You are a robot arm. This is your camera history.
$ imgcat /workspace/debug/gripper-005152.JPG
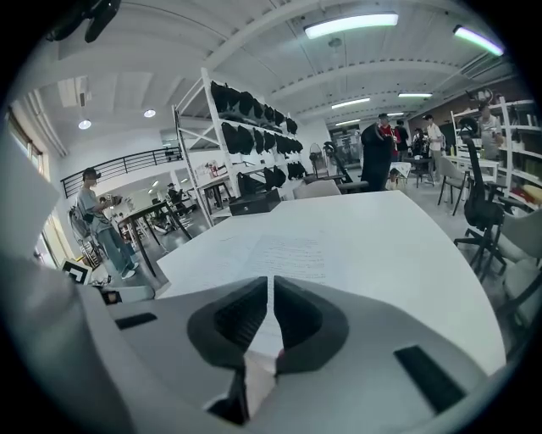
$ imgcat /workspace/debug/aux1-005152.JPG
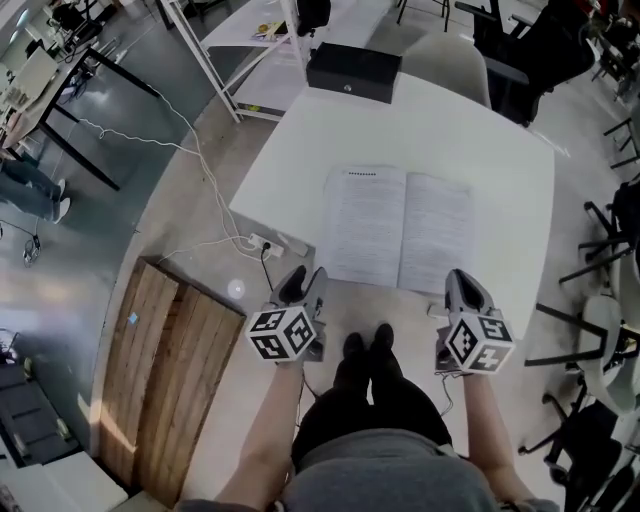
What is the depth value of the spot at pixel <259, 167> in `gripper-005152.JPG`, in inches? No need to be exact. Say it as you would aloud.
Forty-seven inches.

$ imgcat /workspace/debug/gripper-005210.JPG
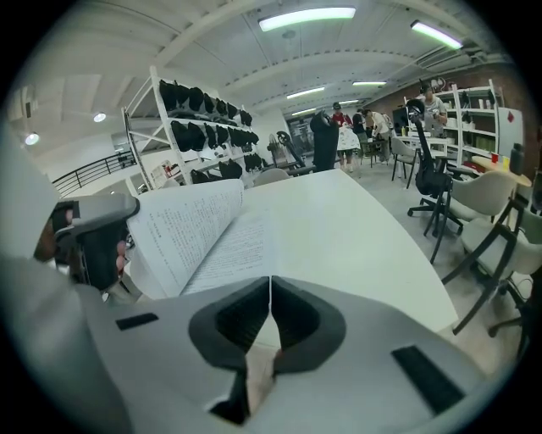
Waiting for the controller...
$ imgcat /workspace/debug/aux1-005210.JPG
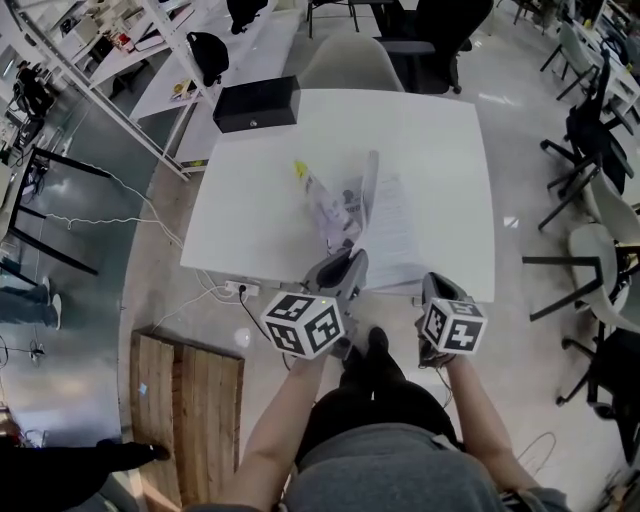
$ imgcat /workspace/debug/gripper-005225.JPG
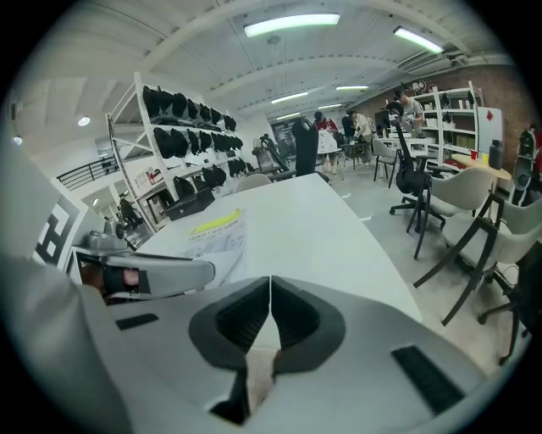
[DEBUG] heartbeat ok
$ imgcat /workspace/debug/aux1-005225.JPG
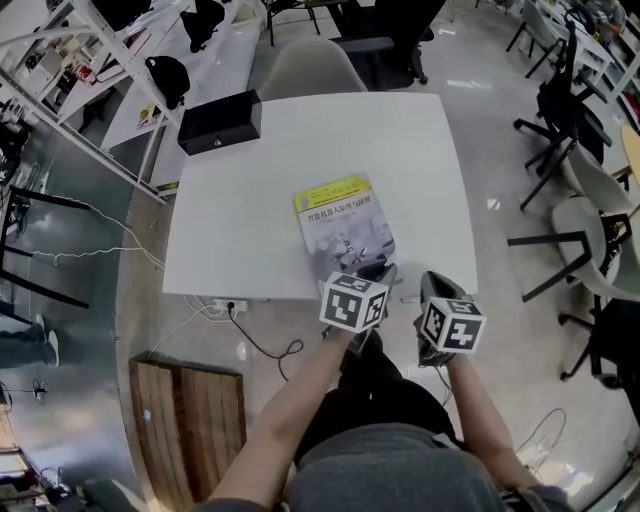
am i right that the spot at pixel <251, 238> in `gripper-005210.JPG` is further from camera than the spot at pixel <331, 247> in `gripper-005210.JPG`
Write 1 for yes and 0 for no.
1

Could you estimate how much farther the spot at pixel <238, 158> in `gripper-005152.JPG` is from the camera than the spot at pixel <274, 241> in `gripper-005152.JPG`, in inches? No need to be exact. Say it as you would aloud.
Twenty-nine inches.

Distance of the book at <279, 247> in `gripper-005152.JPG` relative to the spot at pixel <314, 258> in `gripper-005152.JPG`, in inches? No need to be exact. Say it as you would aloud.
Four inches.

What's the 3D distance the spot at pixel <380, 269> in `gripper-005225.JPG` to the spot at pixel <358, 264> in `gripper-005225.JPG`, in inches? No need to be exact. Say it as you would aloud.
One inch.

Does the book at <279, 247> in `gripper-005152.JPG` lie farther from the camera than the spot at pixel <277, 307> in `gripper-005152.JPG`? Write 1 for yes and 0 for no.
1

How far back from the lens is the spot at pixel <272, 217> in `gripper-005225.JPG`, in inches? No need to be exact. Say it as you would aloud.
Twelve inches.

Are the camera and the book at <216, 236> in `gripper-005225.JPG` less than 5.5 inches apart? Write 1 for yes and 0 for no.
0

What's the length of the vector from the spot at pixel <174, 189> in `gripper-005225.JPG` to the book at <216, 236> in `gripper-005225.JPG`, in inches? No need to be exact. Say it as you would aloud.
Thirty-three inches.

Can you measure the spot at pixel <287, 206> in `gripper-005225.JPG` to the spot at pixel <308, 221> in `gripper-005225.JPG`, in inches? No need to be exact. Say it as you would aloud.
Four inches.

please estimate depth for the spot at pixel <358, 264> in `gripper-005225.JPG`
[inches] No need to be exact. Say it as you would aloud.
Five inches.

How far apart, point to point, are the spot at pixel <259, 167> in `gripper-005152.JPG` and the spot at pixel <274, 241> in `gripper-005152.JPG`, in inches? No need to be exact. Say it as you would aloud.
Forty inches.

